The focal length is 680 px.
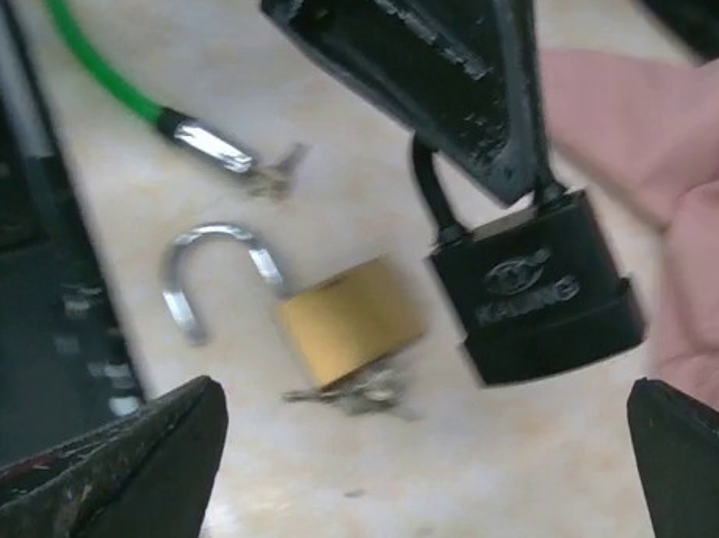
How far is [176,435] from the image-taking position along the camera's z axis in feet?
0.409

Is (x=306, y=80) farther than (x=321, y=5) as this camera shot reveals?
Yes

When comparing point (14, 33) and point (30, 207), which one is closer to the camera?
point (30, 207)

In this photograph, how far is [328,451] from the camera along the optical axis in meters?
0.346

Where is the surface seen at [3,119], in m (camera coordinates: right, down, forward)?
(-0.187, -0.079, 0.389)

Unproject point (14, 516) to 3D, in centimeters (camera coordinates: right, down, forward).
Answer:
(-3.8, 2.8, 8.0)

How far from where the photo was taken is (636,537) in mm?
346

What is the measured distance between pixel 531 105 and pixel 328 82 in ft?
0.866

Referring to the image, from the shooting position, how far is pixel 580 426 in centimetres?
36.7

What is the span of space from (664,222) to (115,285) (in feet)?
1.051

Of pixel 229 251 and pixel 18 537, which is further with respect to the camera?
pixel 229 251

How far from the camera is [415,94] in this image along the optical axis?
0.190 m

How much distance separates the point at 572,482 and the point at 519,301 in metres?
0.202

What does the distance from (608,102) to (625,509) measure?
252 mm

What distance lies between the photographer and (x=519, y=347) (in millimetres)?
203

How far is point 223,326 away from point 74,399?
77mm

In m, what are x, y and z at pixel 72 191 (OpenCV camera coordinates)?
(-0.150, -0.040, 0.383)

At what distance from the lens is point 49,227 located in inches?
14.64

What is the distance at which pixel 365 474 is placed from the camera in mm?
344

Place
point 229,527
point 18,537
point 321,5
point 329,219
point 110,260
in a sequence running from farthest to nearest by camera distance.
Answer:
point 329,219
point 110,260
point 229,527
point 321,5
point 18,537

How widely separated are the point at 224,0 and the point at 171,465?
38.3 cm

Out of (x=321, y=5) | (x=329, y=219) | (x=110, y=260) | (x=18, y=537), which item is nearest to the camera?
(x=18, y=537)

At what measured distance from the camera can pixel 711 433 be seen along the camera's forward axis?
100 millimetres
